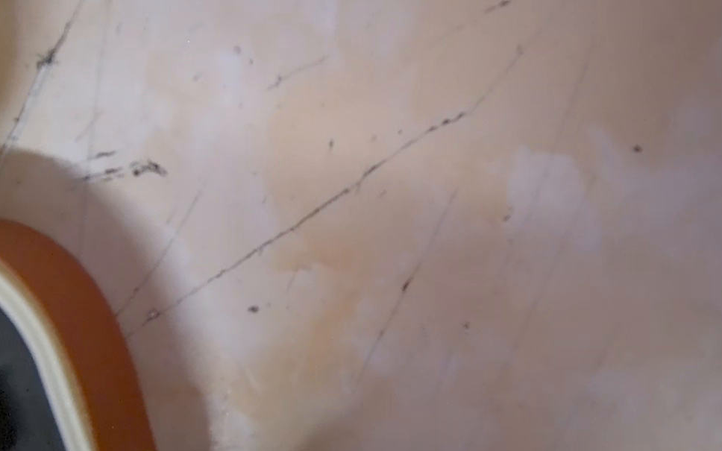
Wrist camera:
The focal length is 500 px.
Judge whether pixel column 412, row 110 lies more than 200 millimetres away from the camera. Write 1 for yes and 0 for no.
0

Estimate depth: pixel column 243, row 250. Answer in mm.
93 millimetres

What's the distance to pixel column 105, row 218 from the camera position in mm?
91 millimetres

Could you check if pixel column 442, row 90 is closer to the camera than 200 millimetres? Write 1 for yes and 0 for no.
1

Check whether the distance from the camera to pixel column 591, row 132 is below 200 millimetres. Write 1 for yes and 0 for no.
1

Pixel column 415, row 5 — depth in mm?
93 millimetres

Estimate depth: pixel column 530, row 207. Answer in mm.
95 millimetres

